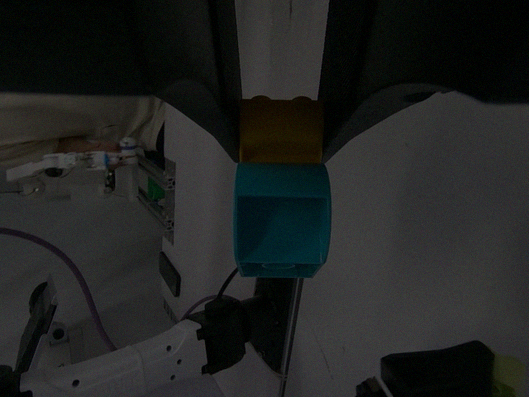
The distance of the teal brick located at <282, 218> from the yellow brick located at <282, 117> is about 3.5 centimetres.
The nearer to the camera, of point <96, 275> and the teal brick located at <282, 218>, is the teal brick located at <282, 218>.
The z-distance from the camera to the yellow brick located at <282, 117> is 11.3 centimetres.
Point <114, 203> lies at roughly 200.4 centimetres from the camera.
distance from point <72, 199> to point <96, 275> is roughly 93.8 centimetres
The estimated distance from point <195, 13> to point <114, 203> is 215.5 centimetres.
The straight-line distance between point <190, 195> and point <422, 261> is 58.5 centimetres.
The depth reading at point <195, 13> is 6.1 centimetres.
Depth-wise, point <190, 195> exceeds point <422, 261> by 46.9 centimetres.
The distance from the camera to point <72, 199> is 200.7 centimetres.
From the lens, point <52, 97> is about 90.0 centimetres away.
